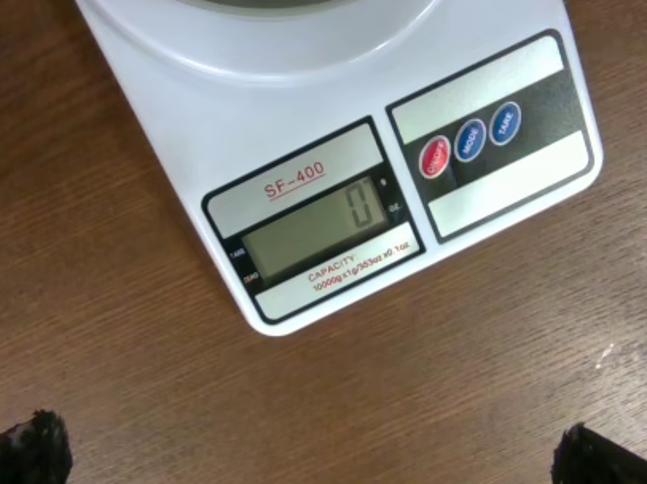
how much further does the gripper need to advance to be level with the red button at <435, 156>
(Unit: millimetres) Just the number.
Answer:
117
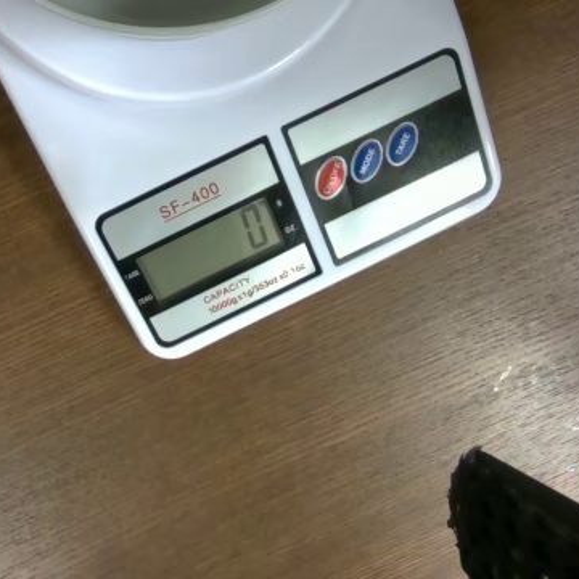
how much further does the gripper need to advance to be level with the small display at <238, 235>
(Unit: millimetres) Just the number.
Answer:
109
